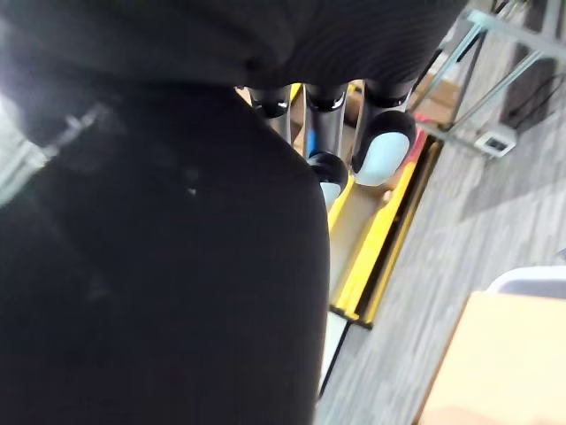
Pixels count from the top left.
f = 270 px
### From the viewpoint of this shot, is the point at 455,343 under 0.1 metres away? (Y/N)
N.

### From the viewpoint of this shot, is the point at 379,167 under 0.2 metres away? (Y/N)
Y.

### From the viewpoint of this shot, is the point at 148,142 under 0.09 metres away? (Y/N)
Y.

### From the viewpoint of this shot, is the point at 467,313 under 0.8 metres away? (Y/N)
Y.

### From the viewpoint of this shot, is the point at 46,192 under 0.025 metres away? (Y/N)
N.

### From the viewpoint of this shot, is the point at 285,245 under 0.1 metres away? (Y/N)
Y.

